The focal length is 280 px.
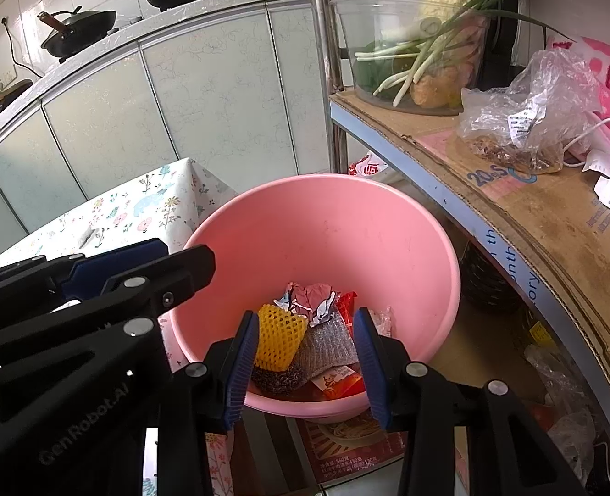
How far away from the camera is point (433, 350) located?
145mm

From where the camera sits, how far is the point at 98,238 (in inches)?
11.59

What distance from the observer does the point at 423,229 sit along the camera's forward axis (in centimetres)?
22.8

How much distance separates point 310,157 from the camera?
3.363ft

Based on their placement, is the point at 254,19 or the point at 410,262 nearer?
the point at 410,262

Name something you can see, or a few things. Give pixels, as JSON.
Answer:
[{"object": "trash", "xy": [309, 338]}]

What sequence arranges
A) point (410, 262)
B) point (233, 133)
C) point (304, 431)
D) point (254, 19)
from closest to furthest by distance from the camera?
point (410, 262) < point (304, 431) < point (254, 19) < point (233, 133)

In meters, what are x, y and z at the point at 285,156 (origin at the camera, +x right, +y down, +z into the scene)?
(-0.071, -0.331, 0.989)

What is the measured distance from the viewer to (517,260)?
0.583ft

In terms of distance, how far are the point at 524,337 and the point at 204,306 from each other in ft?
1.748

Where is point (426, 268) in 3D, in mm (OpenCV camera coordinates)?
(107, 18, 232)

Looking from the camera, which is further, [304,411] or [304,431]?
[304,431]

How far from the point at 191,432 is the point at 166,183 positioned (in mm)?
357

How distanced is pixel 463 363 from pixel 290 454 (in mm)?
328

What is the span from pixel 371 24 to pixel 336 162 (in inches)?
11.22

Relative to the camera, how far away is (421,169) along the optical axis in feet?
0.885

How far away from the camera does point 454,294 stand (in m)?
0.168

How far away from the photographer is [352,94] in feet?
1.257
